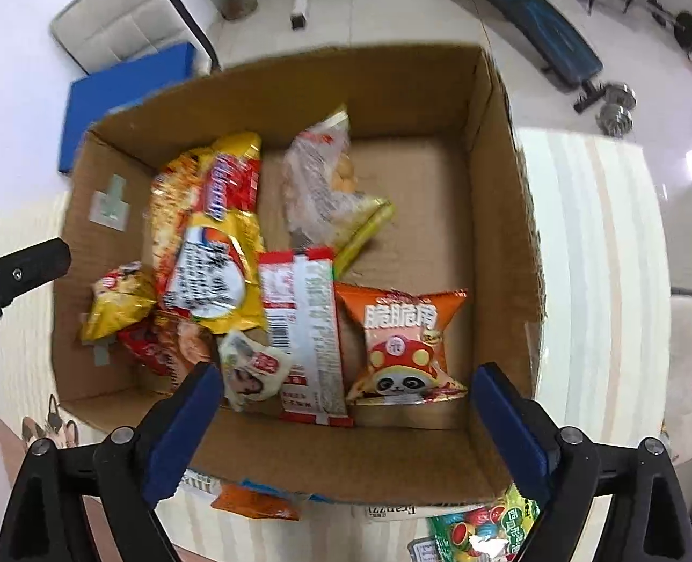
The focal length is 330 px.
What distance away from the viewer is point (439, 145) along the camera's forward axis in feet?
0.86

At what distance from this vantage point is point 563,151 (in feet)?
0.87

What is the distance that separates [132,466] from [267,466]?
0.14 meters

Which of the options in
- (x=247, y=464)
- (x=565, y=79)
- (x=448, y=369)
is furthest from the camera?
(x=565, y=79)

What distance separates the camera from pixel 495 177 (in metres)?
0.18

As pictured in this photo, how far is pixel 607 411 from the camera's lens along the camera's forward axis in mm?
229

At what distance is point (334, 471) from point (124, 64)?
1.07 m

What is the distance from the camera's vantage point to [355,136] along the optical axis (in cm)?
27.1

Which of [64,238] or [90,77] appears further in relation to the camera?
[90,77]

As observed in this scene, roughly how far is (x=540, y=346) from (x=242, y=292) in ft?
0.70

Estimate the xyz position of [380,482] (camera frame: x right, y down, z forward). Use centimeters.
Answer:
(1.9, 11.2, 16.0)

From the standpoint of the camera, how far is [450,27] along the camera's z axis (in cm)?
112.4

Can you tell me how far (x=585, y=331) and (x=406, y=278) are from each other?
7.11 inches

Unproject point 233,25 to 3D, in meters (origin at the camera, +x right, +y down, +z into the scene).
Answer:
(-0.615, -1.394, 1.340)

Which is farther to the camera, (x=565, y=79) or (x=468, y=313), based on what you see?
(x=565, y=79)

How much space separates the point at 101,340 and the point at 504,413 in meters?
0.34

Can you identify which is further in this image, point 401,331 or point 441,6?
point 441,6

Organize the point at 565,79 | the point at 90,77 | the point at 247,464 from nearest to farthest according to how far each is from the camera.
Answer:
1. the point at 247,464
2. the point at 90,77
3. the point at 565,79

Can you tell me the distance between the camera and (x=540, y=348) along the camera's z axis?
131 mm

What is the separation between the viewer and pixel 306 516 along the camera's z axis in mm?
269

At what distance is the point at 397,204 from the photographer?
266 millimetres

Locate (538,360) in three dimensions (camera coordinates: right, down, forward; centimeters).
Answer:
(8.8, 3.7, 13.1)

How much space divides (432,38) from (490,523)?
158.9cm
